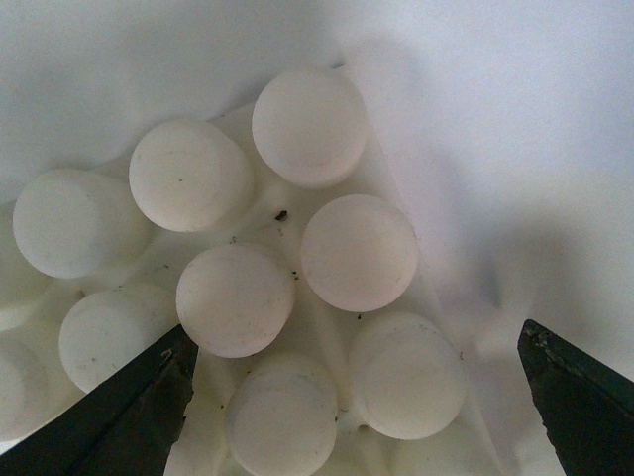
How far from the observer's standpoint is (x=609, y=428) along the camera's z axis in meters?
0.07

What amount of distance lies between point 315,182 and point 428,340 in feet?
0.14

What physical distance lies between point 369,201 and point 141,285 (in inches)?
2.44

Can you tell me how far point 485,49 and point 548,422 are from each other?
3.61 inches

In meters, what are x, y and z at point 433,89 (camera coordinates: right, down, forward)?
(0.030, -0.040, 0.102)

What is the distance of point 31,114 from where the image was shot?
0.11 meters

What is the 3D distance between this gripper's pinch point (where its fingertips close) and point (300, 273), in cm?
1.9

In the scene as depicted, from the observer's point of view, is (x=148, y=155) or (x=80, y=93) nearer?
(x=148, y=155)

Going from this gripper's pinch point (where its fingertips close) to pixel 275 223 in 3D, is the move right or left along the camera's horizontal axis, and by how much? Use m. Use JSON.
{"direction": "left", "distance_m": 0.019}

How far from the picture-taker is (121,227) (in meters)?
0.10

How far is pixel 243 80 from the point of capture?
0.343 feet

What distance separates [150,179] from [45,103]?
50 mm

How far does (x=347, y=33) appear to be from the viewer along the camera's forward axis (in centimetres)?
10.2

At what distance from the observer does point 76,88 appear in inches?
4.21

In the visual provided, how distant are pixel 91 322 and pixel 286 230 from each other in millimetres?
51

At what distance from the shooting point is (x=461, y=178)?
0.338 ft

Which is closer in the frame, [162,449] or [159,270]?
[162,449]

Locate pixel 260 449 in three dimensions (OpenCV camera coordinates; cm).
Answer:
(-1.3, 4.6, 8.7)

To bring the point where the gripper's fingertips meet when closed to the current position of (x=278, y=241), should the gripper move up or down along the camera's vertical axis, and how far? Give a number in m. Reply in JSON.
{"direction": "up", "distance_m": 0.023}

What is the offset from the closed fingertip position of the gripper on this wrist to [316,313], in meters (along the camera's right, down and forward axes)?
(-0.008, -0.004, 0.002)

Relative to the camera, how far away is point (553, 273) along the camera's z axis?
0.10m

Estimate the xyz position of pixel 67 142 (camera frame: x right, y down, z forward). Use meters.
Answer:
(-0.069, -0.028, 0.108)

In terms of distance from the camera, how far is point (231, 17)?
10.4 centimetres

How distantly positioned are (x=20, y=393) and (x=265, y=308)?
0.214 ft

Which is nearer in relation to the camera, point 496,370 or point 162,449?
point 162,449
